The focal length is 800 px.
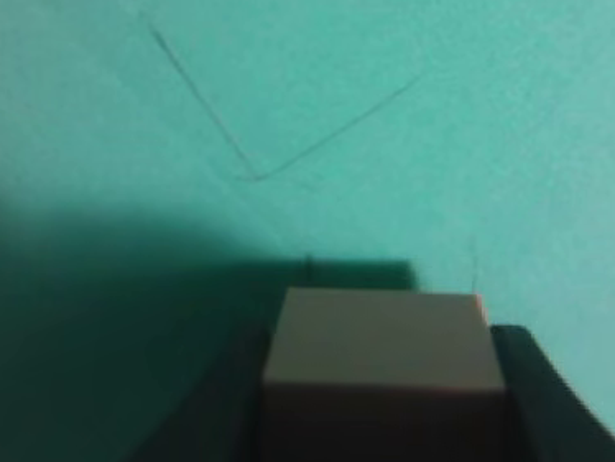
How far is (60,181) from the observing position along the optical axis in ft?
0.46

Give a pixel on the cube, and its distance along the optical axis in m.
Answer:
(382,344), 0.110 m

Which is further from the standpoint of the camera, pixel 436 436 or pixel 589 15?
pixel 589 15

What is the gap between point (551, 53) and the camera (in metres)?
0.13

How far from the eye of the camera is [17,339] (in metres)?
0.15

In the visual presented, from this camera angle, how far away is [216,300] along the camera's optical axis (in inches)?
5.66

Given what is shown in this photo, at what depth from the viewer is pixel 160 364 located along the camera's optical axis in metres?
0.15

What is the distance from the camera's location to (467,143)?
0.13 metres

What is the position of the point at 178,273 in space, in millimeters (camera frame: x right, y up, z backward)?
(-22, -7, -143)

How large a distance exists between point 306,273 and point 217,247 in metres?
0.02

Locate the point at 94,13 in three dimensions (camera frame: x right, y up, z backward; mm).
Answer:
(-34, 35, -131)

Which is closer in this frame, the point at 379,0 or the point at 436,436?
the point at 436,436

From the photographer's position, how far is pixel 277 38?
0.428 feet

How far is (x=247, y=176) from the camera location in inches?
5.40

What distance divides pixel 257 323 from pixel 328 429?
24 mm

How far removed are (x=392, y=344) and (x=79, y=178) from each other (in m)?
0.06

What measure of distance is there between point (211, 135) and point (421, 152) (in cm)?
3.5
